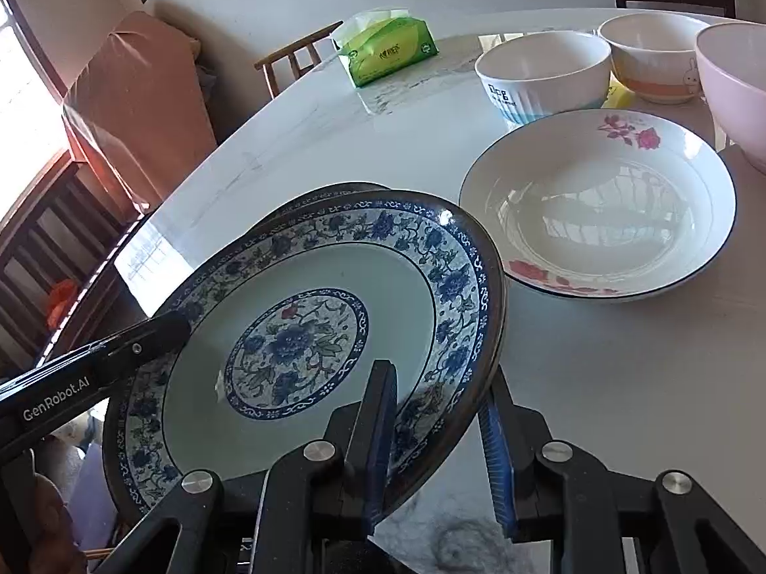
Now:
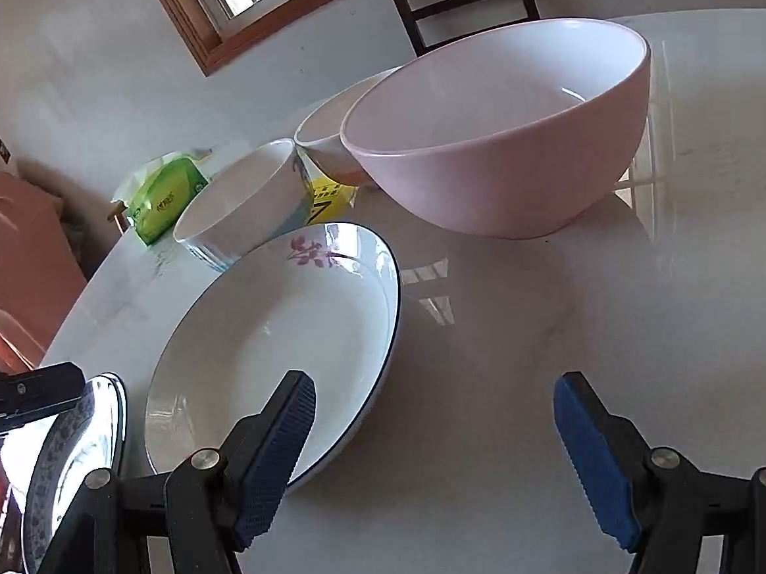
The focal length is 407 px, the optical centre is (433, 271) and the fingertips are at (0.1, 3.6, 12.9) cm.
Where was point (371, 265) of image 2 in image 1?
[689, 159]
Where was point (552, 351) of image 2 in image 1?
out of view
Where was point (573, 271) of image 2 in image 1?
out of view
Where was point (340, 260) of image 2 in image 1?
[652, 145]
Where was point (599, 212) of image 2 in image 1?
out of view
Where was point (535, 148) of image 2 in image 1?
out of view
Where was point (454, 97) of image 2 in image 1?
[762, 65]
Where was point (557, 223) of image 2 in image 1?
out of view
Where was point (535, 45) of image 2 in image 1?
out of view
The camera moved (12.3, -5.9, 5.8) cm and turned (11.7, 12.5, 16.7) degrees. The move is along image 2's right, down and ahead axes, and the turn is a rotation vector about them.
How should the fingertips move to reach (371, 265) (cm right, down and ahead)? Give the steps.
In image 1: (689, 159)
Lens distortion: too large to triangulate
Depth by eye: about 20.4 cm
Right of the camera = (x - centre x) * depth / focal length = (371 - 433) * 20.4 / 407 = -3.1 cm
Down from the camera = (y - centre y) * depth / focal length = (265 - 271) * 20.4 / 407 = -0.3 cm
Offset = (right, down, depth) - fingertips = (-3.1, -0.3, 20.4) - (0.1, 3.6, 12.9) = (-3.2, -3.9, 7.5) cm
Would the fingertips close on that exact spot? no
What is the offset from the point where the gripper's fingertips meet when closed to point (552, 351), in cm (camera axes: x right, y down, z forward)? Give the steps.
In image 1: out of view, so can't triangulate
Depth by eye: about 15.3 cm
Right of the camera: about 4.7 cm
Down from the camera: about 3.1 cm
Offset = (right, down, depth) - fingertips = (4.7, 3.1, 15.3) - (0.1, 3.6, 12.9) = (4.6, -0.5, 2.4) cm
Would the fingertips close on that exact spot? no
